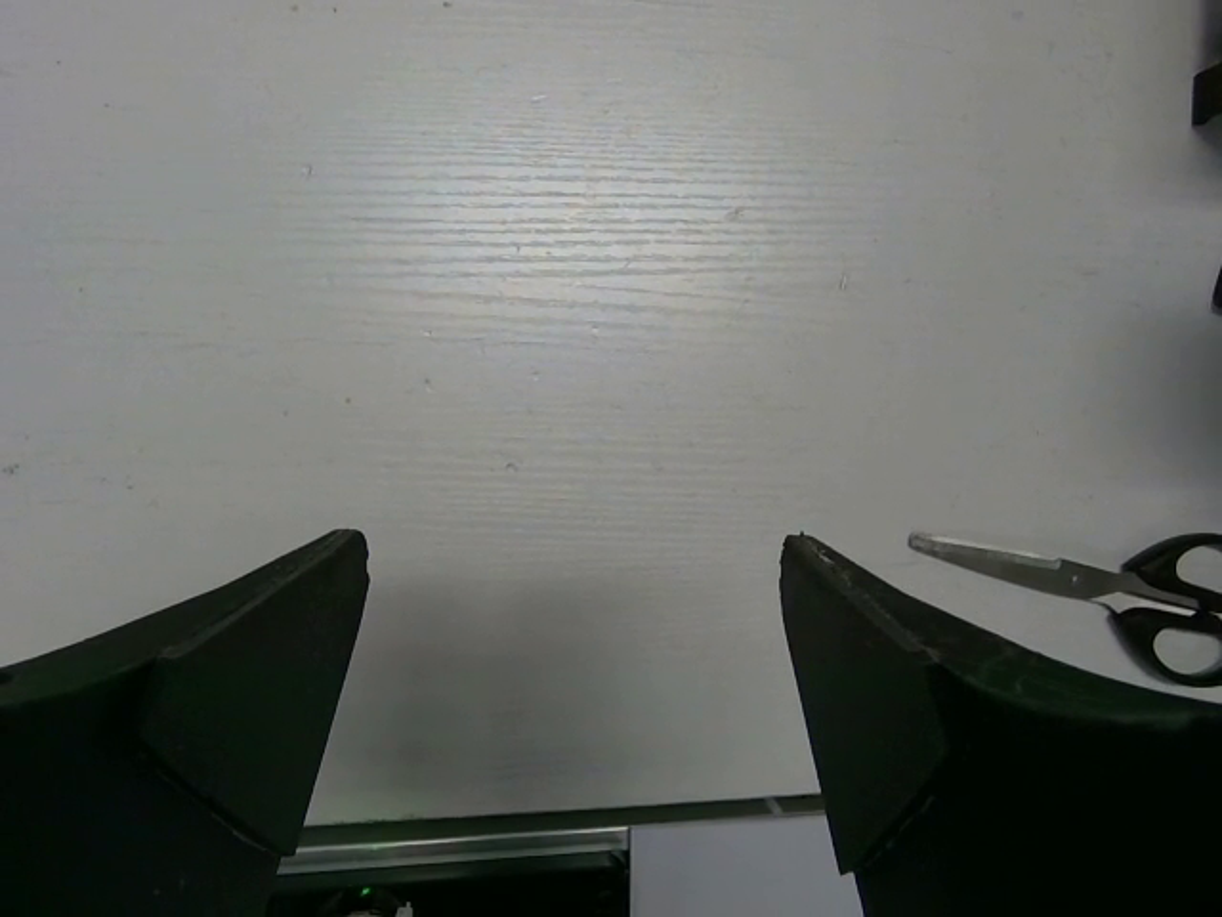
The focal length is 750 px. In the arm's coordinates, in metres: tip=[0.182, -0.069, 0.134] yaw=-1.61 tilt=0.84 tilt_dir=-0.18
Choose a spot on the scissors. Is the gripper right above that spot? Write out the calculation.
Scissors: at (1148, 577)
Spot straight below the gripper: (530, 490)
Error right in the image ~ 0.251 m
Error up in the image ~ -0.037 m
Image right, in the arm's axes = (cos(yaw), sin(yaw)) = (cos(-1.61), sin(-1.61)) = (-0.039, -0.999)
Image up, in the arm's axes = (-sin(yaw), cos(yaw)) = (0.999, -0.039)
Move = error right * image right + error up * image up = 0.251 * (-0.039, -0.999) + (-0.037) * (0.999, -0.039) = (-0.047, -0.249) m
Goal = tip + move = (0.182, -0.069) + (-0.047, -0.249) = (0.135, -0.318) m
Distance to move = sqrt((-0.047)**2 + (-0.249)**2) = 0.253 m
Lined up (within 0.02 m)? 0.253 >= 0.02, so no
